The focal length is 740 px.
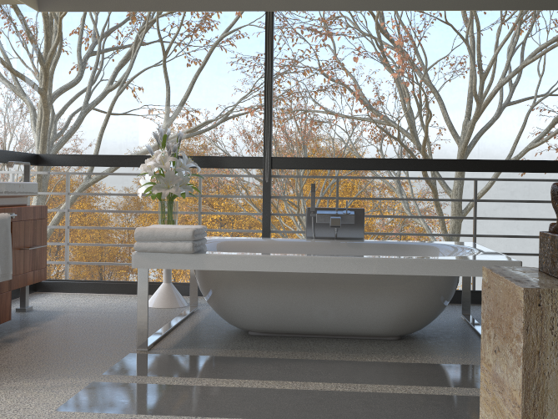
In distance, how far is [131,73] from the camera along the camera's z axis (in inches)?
310

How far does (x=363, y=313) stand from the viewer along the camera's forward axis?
4005 mm

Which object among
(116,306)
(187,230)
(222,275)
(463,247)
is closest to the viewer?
(187,230)

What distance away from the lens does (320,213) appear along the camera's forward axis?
5.02 m

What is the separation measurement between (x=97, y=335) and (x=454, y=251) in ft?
7.14

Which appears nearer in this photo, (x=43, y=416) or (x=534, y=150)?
(x=43, y=416)

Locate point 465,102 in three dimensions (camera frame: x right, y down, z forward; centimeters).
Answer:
(183, -106, 726)

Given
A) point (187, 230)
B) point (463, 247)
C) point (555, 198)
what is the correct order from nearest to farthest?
point (555, 198) → point (187, 230) → point (463, 247)

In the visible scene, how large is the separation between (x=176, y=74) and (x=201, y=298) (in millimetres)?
2962

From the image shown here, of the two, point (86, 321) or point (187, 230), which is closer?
point (187, 230)

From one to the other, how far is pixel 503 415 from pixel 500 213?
247 inches

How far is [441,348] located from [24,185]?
8.77 feet

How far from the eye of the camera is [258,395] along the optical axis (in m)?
3.02

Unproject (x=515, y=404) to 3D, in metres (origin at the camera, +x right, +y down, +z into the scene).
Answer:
(0.36, 0.30, 1.15)

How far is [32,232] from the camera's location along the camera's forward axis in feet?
15.0

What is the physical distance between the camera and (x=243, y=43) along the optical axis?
304 inches

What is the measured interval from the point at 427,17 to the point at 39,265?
4.76 meters

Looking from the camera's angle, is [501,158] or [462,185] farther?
[462,185]

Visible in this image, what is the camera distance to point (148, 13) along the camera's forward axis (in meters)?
18.2

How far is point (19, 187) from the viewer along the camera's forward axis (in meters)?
4.51

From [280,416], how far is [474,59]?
17039 mm

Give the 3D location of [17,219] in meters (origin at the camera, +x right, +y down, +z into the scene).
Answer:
(-1.54, 0.06, 4.35)

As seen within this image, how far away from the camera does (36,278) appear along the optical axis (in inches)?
183
